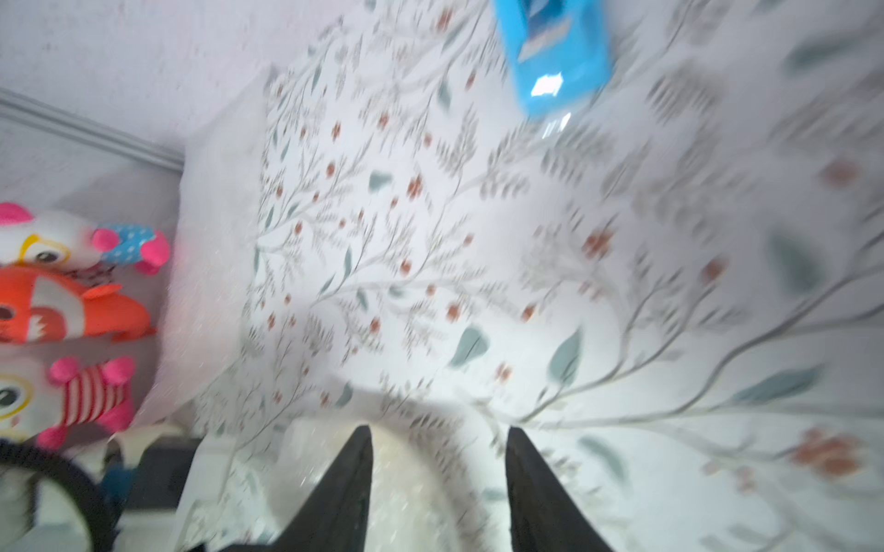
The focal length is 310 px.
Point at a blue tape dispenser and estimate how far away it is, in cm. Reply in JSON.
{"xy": [554, 33], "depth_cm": 15.2}
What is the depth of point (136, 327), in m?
0.560
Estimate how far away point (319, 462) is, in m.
0.219
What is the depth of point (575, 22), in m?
0.145
